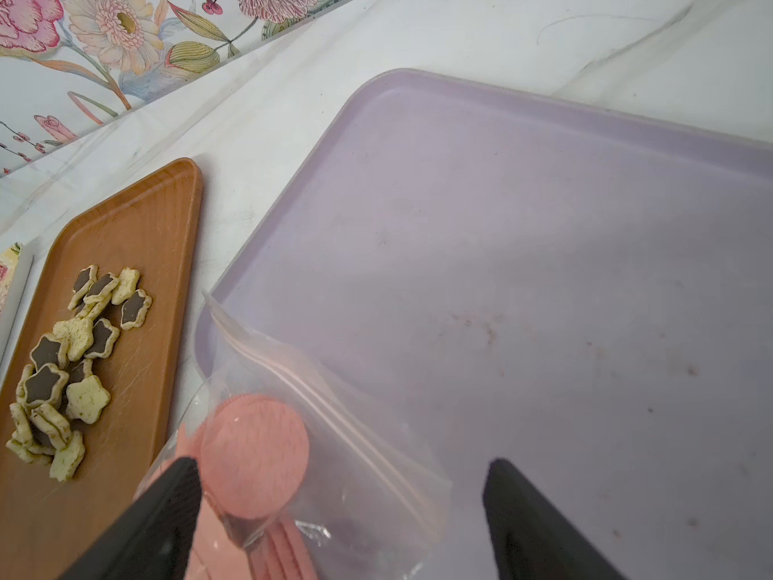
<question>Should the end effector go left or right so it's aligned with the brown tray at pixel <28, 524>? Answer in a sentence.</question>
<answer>Measured against the claw, the brown tray at pixel <28, 524> lies left.</answer>
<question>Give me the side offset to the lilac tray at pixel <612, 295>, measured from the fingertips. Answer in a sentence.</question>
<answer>The lateral move that lines the hand up with the lilac tray at pixel <612, 295> is 10.5 cm right.</answer>
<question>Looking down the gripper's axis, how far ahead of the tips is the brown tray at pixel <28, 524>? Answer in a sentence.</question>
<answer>Only counting the approach direction, the brown tray at pixel <28, 524> is forward of the fingertip plane by 10.4 cm.</answer>
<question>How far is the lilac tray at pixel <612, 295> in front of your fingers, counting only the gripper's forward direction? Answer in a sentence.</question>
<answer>Only counting the approach direction, the lilac tray at pixel <612, 295> is forward of the fingertip plane by 6.9 cm.</answer>
